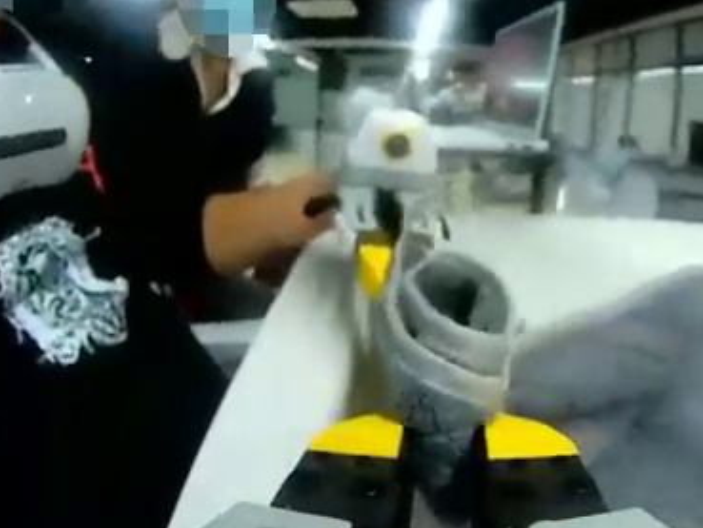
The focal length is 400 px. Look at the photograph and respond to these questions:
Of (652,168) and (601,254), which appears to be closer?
(601,254)

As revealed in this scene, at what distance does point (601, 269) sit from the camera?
41.9cm

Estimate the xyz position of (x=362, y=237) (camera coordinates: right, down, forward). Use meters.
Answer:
(0.009, -0.021, 0.321)

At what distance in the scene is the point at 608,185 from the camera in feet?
6.869

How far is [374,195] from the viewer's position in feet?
1.141

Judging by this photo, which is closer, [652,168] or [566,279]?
[566,279]

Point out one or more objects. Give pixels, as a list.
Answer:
- towel (652, 372)

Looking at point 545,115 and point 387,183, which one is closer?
point 387,183

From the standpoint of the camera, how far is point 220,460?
7.47 inches

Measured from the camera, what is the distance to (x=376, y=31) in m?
4.207

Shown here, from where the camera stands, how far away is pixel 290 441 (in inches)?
8.11

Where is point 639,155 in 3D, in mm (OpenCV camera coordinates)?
(1719, -646, 1924)

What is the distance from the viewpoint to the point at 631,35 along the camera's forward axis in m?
3.411

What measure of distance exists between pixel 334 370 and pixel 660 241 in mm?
577

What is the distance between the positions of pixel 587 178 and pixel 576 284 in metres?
2.394

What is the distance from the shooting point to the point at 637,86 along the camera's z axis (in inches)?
138.12

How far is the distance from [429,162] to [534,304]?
6.47 inches

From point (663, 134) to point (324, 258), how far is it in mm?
4515
